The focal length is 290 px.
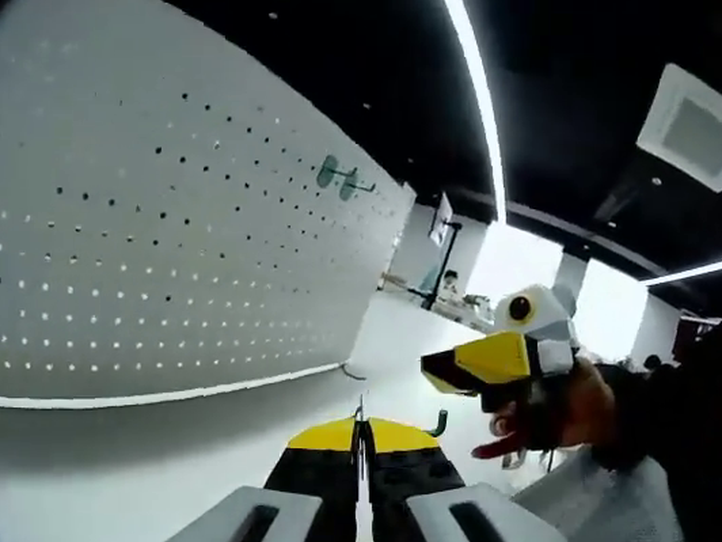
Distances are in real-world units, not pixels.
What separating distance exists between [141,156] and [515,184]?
15.512ft

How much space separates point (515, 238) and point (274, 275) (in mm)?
5833

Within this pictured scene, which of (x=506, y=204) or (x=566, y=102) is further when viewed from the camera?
(x=506, y=204)

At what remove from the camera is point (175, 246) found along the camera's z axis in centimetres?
22.4

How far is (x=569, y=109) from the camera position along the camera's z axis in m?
1.90

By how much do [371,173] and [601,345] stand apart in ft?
17.75

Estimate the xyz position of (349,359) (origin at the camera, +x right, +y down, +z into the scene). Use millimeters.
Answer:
(-26, 196, 619)

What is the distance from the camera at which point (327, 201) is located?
1.218ft

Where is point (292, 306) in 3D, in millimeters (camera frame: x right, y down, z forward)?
(-94, 48, 386)

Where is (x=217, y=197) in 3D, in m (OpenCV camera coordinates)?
(-0.136, -0.071, 0.244)

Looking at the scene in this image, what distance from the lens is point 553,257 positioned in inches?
188.85

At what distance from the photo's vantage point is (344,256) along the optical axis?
0.44m

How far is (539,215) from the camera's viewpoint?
4.42 meters

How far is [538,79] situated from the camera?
1.78 meters

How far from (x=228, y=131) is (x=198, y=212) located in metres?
0.08

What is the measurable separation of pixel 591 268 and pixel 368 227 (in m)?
5.87

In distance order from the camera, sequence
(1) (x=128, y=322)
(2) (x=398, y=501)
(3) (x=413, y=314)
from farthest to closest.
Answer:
(3) (x=413, y=314) → (1) (x=128, y=322) → (2) (x=398, y=501)

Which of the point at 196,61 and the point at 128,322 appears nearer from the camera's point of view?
the point at 196,61

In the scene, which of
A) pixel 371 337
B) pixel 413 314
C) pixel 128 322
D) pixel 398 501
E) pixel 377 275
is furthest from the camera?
pixel 413 314

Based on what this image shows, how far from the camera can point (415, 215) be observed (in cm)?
574.6

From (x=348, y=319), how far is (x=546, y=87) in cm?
278.5

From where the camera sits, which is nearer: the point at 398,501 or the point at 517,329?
the point at 398,501

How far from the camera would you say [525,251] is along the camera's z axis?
5.03m
